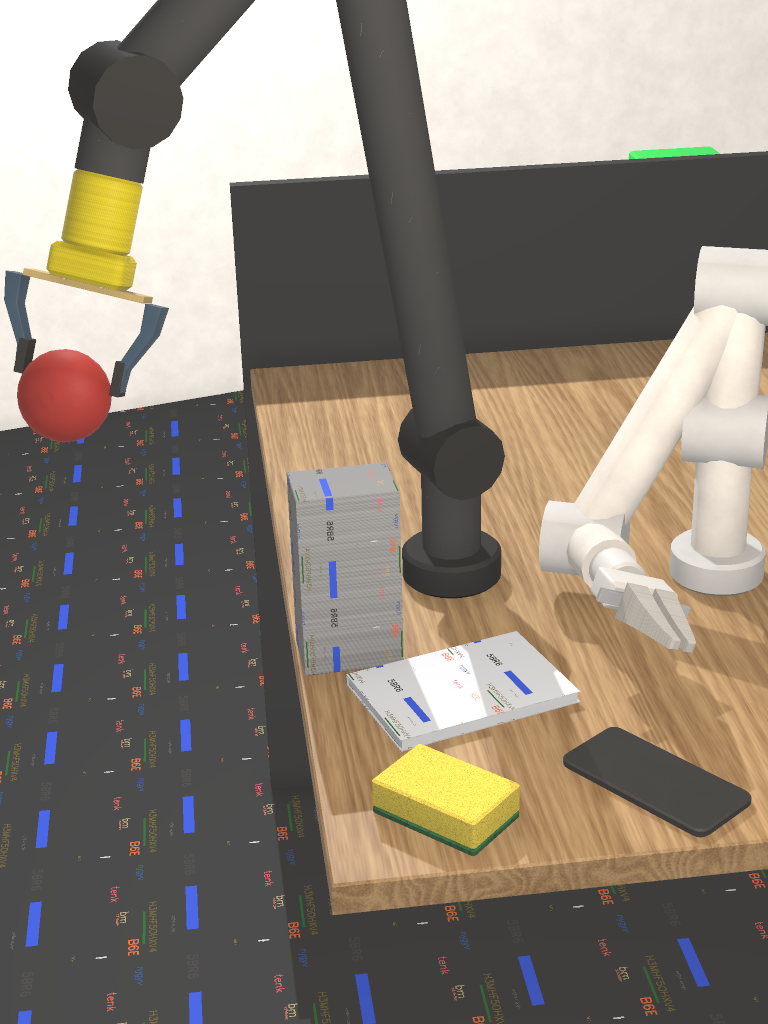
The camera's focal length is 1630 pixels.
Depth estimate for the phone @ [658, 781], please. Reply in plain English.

1.33 metres from the camera.

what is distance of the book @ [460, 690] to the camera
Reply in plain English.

About 1.46 metres from the camera.

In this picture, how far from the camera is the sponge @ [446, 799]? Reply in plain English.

1.27 metres, roughly.

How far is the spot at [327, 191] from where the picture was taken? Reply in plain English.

Somewhere near 2.14 metres.

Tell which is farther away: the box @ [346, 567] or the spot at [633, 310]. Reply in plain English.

Looks like the spot at [633, 310].

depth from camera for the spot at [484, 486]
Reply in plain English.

It's roughly 1.60 metres from the lens.

